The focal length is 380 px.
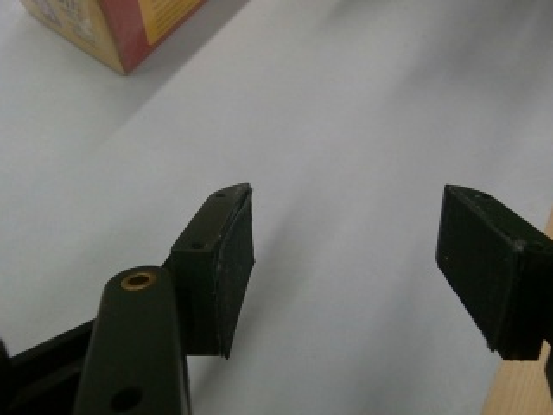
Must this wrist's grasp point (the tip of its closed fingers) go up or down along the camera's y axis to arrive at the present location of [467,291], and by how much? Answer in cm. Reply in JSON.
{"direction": "down", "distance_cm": 1.8}

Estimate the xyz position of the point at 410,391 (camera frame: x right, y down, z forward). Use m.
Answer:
(0.051, 0.070, 0.137)

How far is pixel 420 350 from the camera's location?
14.2 centimetres

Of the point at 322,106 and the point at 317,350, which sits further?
the point at 322,106

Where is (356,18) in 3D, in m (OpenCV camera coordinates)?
(0.041, -0.096, 0.187)

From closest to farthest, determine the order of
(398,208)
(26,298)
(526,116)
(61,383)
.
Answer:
(61,383)
(26,298)
(398,208)
(526,116)

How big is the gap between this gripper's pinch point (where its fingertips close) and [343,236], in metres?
0.044

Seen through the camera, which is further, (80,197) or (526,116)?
(526,116)

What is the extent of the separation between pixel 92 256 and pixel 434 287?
13.2 centimetres

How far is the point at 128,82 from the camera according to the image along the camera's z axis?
0.531 feet

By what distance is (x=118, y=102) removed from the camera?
0.520 feet

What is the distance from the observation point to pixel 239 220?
91 millimetres

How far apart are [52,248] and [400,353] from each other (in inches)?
5.25

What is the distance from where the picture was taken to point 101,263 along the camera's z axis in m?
0.140

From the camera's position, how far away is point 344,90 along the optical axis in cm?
17.3

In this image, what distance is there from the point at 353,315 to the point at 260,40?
0.130m

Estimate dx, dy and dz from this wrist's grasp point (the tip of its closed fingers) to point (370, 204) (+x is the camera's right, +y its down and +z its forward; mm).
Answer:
(21, -3, 47)

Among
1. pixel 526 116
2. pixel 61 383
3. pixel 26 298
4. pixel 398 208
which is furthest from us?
pixel 526 116

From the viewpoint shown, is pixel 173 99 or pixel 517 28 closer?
pixel 173 99

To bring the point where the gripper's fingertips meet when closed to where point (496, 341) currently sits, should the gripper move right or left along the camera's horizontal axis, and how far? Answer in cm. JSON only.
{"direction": "right", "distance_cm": 2.5}

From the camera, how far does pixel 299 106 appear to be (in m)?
0.168

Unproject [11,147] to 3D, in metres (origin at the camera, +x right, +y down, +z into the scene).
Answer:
(-0.099, -0.022, 0.149)

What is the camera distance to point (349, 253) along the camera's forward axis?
150 millimetres

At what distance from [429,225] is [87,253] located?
135 mm

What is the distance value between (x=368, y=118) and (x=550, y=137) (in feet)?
0.321

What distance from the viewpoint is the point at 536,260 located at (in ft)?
0.214

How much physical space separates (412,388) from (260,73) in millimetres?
145
